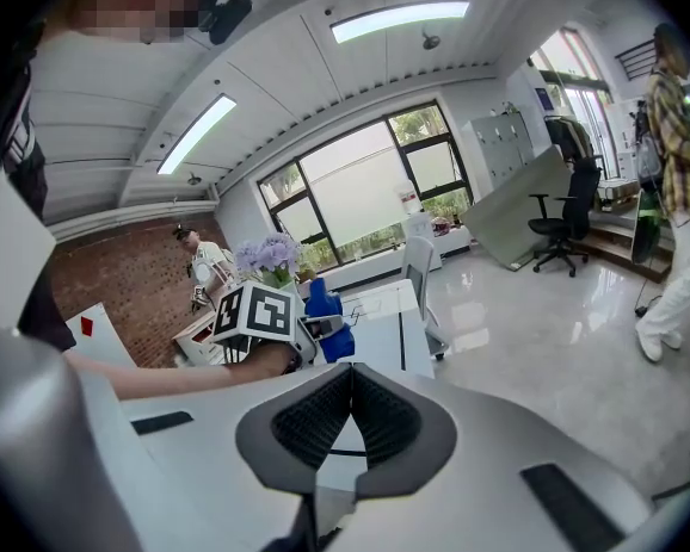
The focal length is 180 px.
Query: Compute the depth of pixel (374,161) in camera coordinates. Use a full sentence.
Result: From the lens, pixel (374,161) is about 276.8 centimetres away.
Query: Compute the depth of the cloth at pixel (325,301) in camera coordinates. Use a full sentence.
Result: From the lens, the cloth at pixel (325,301) is about 33.5 centimetres away.
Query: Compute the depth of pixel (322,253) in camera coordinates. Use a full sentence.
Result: From the lens, pixel (322,253) is about 351.1 centimetres away.
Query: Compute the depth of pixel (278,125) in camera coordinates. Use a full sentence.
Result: From the lens, pixel (278,125) is about 227.3 centimetres away.
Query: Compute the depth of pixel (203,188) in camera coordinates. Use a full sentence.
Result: From the lens, pixel (203,188) is about 299.2 centimetres away.
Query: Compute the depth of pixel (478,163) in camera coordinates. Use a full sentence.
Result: From the lens, pixel (478,163) is about 197.0 centimetres away.
